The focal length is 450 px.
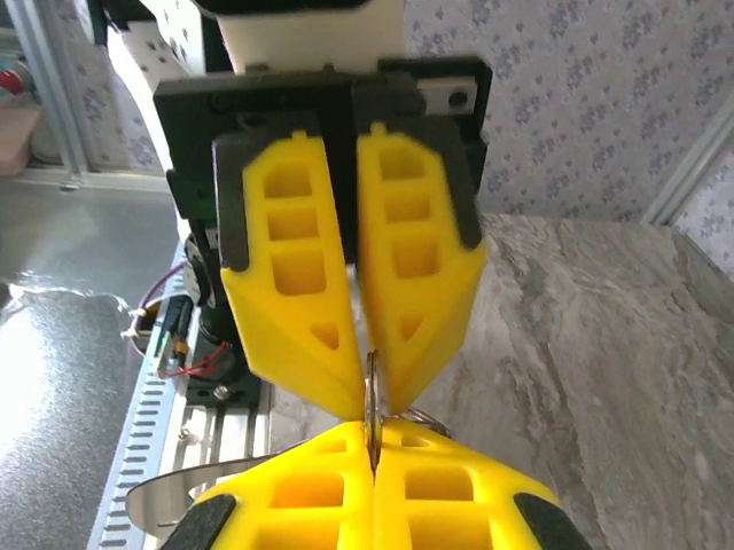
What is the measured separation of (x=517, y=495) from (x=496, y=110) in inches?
28.13

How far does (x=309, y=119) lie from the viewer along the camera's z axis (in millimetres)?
117

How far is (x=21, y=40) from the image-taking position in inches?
21.52

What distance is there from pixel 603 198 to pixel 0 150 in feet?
3.25

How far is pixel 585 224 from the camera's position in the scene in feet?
2.57

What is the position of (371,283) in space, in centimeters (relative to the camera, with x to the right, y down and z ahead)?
(0.1, 0.2, 9.5)

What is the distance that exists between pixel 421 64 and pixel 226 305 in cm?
33.3

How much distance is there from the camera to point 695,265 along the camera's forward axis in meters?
0.74

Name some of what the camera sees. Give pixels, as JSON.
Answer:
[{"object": "keyring", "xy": [369, 395]}]

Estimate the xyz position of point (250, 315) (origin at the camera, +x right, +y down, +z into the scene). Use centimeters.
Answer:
(-2.4, 0.8, 9.2)

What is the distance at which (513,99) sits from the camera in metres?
0.68

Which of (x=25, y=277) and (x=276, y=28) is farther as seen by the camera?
(x=25, y=277)

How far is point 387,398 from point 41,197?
706 millimetres

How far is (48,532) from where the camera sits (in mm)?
340

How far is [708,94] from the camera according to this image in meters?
0.71

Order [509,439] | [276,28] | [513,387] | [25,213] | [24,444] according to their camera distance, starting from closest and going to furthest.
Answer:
[276,28] → [24,444] → [509,439] → [513,387] → [25,213]

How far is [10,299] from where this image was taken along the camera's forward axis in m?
0.48

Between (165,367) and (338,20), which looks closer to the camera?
(338,20)
